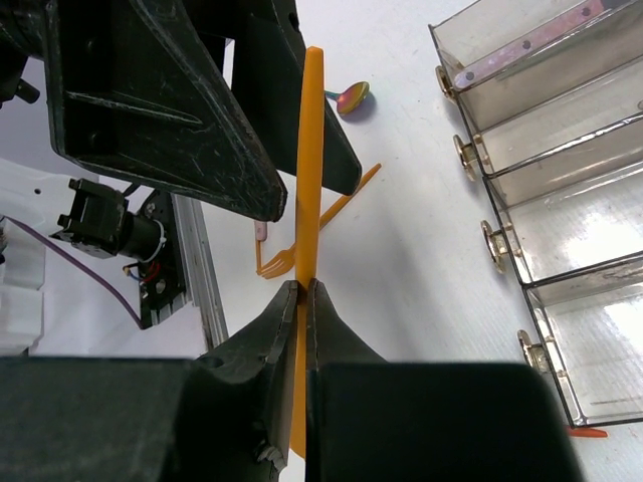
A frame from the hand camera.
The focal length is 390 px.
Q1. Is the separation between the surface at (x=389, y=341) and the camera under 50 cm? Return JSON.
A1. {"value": true}

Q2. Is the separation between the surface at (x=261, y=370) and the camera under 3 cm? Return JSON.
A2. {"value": false}

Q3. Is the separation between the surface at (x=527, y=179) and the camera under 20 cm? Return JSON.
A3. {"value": false}

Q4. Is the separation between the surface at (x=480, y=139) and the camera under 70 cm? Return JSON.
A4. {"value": true}

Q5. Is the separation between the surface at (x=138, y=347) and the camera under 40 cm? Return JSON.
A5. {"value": false}

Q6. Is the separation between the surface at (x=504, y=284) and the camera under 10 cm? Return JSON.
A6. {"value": false}

